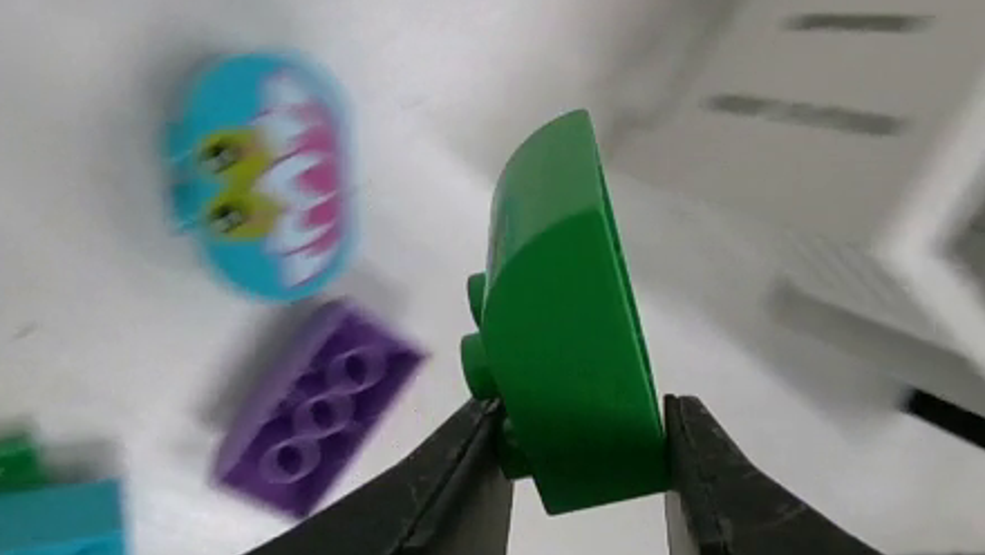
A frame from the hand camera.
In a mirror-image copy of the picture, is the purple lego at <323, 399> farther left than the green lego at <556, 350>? No.
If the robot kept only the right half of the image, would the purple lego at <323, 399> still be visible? No.
